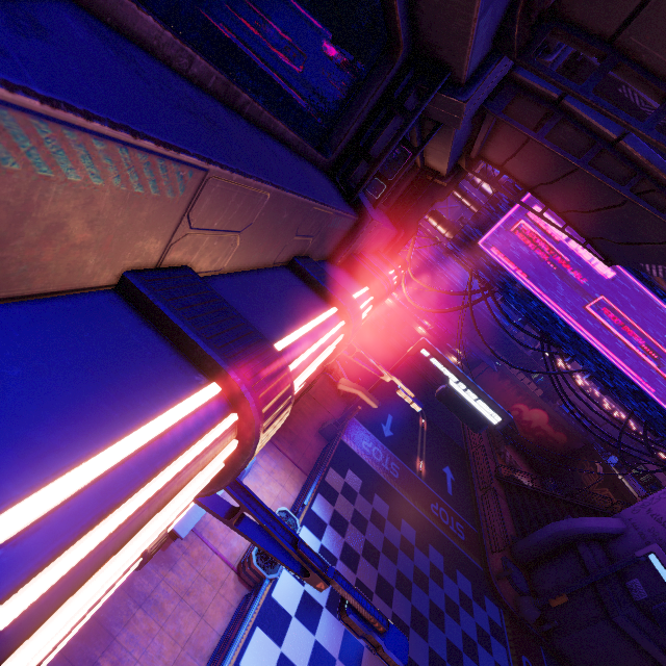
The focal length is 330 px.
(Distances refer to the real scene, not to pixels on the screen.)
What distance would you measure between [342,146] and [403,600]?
53.0 ft

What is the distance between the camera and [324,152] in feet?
11.5

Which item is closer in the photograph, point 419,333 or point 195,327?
point 195,327

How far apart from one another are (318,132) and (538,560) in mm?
26243

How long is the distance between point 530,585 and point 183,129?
2689cm

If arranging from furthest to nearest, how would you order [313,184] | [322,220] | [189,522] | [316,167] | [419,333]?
[419,333]
[189,522]
[316,167]
[322,220]
[313,184]

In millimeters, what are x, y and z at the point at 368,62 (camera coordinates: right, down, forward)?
(339, -2548, 3143)

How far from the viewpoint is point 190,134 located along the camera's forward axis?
1325mm

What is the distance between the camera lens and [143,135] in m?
1.04

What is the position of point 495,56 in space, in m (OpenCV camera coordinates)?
(1.67, -2.83, 3.41)

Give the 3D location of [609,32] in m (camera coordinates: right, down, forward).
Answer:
(2.37, -2.58, 2.86)

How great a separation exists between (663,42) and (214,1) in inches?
134

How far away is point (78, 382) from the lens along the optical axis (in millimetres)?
1038

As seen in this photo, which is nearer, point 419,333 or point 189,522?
point 189,522

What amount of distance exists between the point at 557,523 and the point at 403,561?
11.5m

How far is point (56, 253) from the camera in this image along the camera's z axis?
42.9 inches

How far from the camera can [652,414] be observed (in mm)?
13805

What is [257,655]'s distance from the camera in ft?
29.4

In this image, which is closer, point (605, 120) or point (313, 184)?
point (313, 184)

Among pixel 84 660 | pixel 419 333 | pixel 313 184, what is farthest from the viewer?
pixel 419 333

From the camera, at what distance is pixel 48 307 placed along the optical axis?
1.16 metres

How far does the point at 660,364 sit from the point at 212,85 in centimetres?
1755

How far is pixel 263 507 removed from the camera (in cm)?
314
